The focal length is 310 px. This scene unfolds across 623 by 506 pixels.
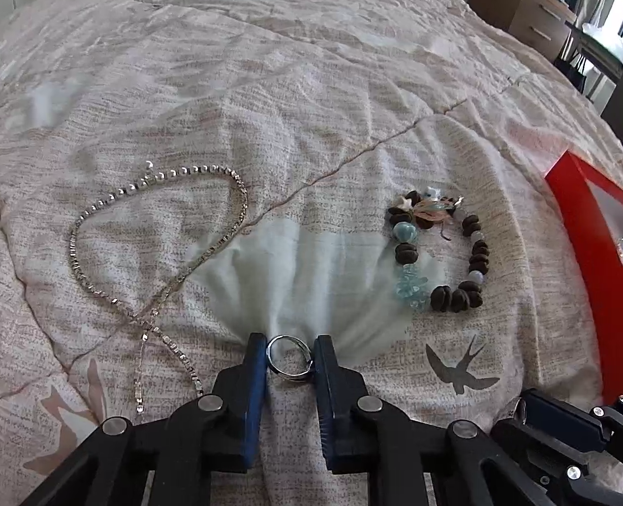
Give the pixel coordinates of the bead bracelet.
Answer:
(440, 256)

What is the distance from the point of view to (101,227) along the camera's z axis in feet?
0.389

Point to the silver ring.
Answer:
(289,364)

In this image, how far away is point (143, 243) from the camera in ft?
0.390

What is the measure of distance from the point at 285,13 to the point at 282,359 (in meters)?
0.384

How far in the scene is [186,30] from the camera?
236 mm

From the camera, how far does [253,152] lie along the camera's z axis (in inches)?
5.92

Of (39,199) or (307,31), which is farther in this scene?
(307,31)

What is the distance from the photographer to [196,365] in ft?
0.310

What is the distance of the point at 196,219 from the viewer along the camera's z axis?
0.128m

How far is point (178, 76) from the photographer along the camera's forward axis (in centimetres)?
18.4

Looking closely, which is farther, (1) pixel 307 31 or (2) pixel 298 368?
(1) pixel 307 31

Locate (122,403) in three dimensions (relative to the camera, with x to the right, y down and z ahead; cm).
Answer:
(-6.5, 5.2, 8.4)

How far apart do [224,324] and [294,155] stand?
0.093 meters

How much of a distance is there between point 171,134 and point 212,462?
0.156 meters

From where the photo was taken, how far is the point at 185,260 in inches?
4.60

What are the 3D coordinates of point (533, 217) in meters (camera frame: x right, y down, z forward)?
(0.147, -0.025, 0.168)

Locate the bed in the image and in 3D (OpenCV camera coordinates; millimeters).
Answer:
(232, 70), at (-55, -133, 194)

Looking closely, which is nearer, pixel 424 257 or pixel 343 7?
pixel 424 257

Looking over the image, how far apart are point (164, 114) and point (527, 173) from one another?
258 millimetres
